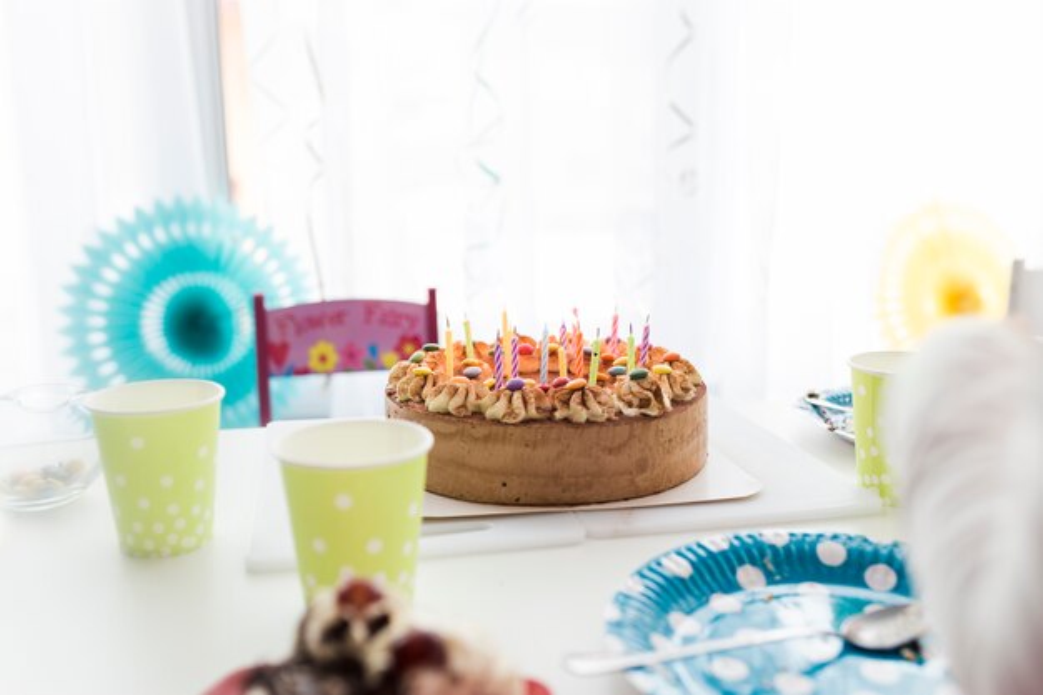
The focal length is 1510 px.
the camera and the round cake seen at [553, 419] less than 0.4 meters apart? no
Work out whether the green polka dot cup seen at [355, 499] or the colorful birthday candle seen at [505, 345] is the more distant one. the colorful birthday candle
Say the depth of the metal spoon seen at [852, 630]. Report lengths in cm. approx. 84.1 centimeters
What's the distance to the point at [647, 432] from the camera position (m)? approx. 1.047 meters
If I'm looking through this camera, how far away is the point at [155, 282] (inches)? approx. 60.2 inches
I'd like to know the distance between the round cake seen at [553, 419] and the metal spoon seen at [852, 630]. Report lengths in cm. approx. 27.5 centimeters
